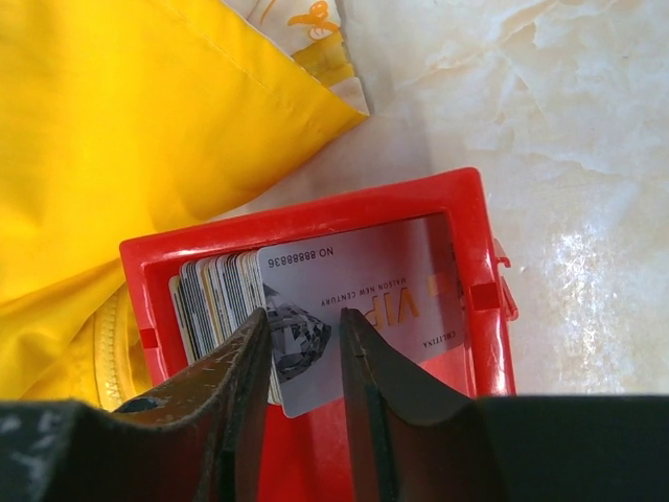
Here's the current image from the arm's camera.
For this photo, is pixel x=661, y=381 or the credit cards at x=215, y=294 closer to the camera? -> The credit cards at x=215, y=294 sits closer.
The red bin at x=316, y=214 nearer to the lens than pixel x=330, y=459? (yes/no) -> Yes
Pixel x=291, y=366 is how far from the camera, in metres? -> 0.142 m.
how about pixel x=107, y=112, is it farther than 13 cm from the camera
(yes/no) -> Yes
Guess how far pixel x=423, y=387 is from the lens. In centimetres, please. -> It's about 8.3 cm away.
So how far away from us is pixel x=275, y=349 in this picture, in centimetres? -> Approximately 14.0 cm.
